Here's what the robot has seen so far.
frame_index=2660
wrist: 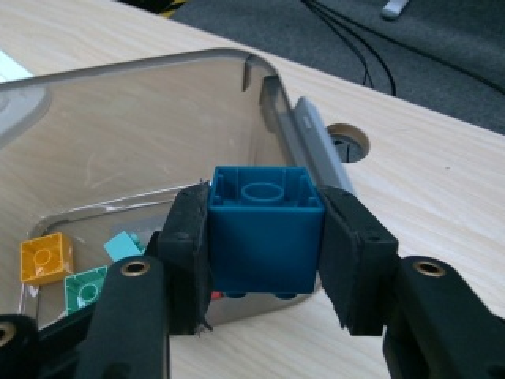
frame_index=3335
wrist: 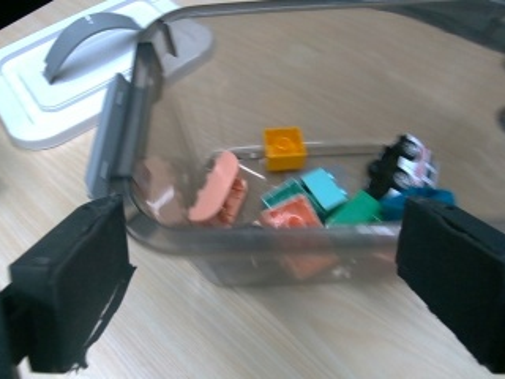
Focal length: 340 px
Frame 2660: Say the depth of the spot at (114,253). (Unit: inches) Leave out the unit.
9.5
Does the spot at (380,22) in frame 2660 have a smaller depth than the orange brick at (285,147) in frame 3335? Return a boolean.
False
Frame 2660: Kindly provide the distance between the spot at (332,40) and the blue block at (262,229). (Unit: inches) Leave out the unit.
58.5
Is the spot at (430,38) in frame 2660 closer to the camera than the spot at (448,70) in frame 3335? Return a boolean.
False
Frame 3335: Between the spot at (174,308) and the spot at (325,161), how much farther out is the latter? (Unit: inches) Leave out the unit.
2.4
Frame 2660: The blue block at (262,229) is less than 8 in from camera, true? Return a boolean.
True
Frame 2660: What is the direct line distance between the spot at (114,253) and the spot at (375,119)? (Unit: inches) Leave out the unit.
11.1
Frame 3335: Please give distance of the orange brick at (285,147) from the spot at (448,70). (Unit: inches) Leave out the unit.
5.1
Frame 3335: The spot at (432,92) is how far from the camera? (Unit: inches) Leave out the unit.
10.7
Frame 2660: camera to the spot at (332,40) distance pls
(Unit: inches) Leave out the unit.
55.2
